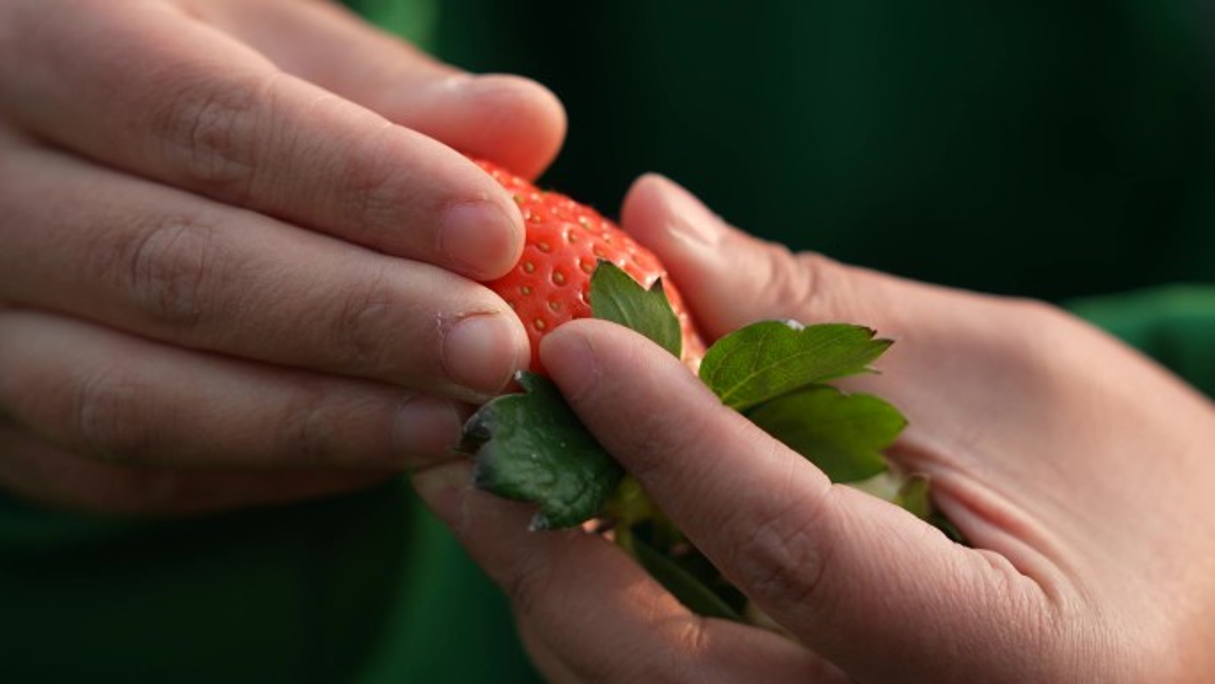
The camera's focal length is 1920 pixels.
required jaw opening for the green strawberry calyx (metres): 0.051
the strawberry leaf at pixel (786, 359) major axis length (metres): 0.023
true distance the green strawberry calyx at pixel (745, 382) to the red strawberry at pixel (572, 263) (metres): 0.027
